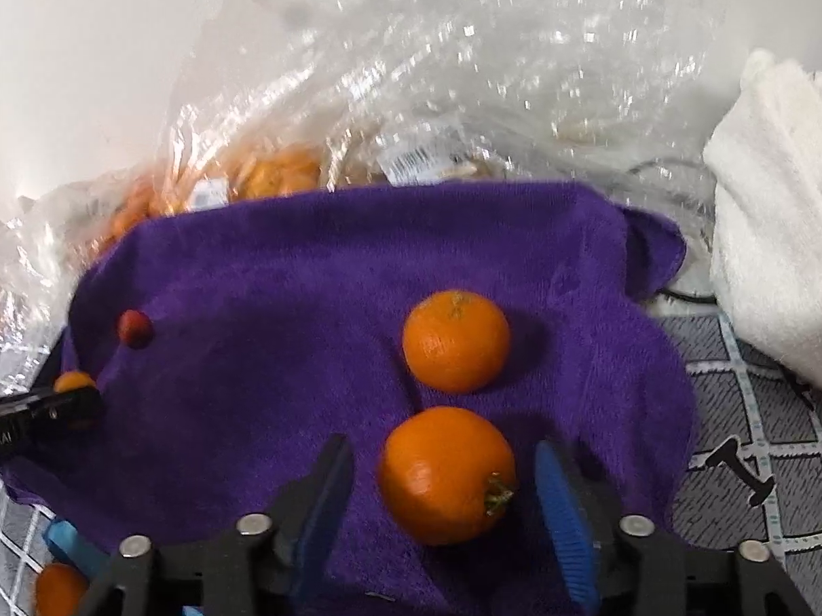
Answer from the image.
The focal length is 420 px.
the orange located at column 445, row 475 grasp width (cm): 4
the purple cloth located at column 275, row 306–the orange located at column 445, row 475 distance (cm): 15
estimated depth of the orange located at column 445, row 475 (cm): 10
